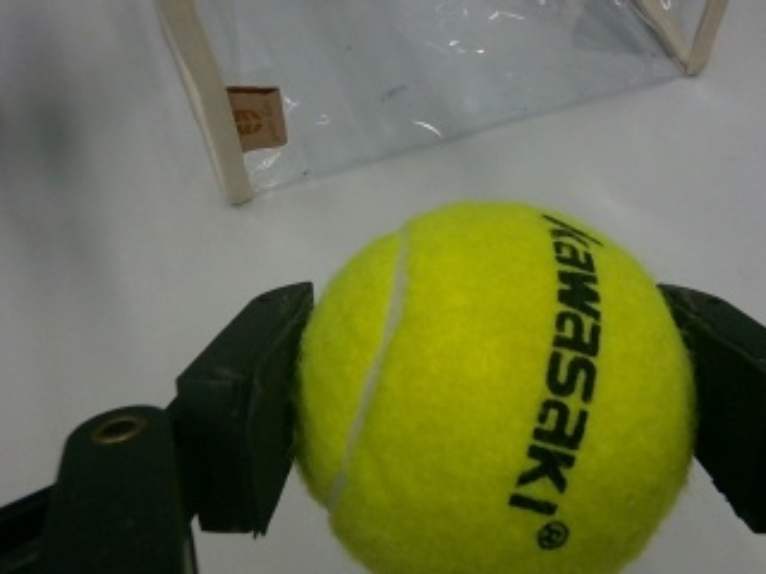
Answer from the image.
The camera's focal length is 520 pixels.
1. Hey, how wide's the small tag (centimeters)?
about 1.8 cm
2. How far from the camera would you say the small tag is (centimeters)?
about 18.6 cm
3. depth of the ball
Measure in centimeters.
about 6.5 cm
